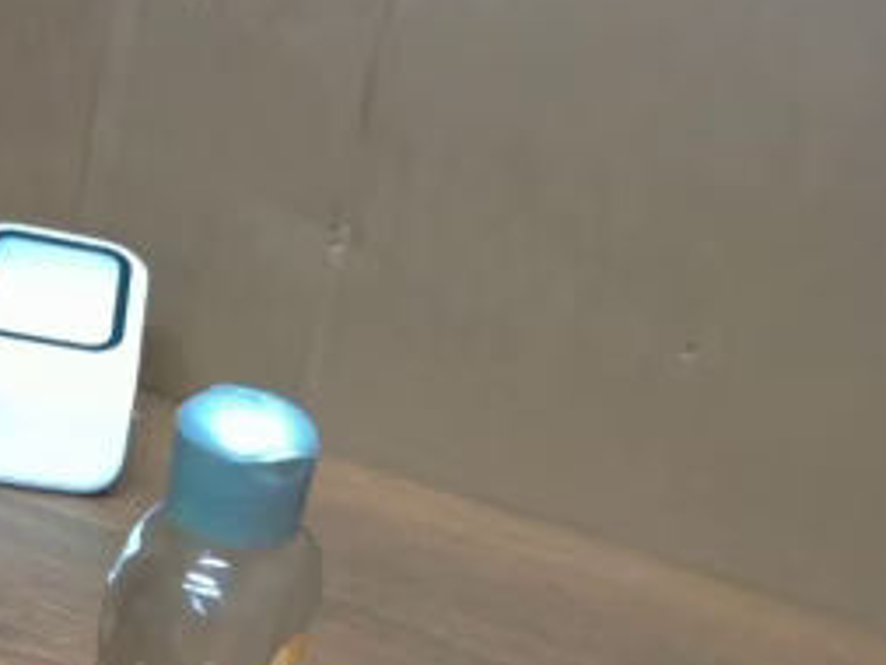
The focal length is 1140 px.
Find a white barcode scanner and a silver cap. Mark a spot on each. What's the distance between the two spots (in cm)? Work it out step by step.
White barcode scanner: at (36, 348), depth ≈ 51.0 cm
Silver cap: at (246, 439), depth ≈ 23.4 cm
Difference across the image ≈ 14.2 cm
Depth difference = 51.0 - 23.4 = 27.6 cm
Total distance = √(difference across the image² + depth difference²) = √(14.2² + 27.6²) = 31.0 cm
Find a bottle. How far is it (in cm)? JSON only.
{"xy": [215, 575], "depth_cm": 23.9}
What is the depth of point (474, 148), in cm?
57.8
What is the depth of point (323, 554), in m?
0.542
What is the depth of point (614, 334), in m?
0.597
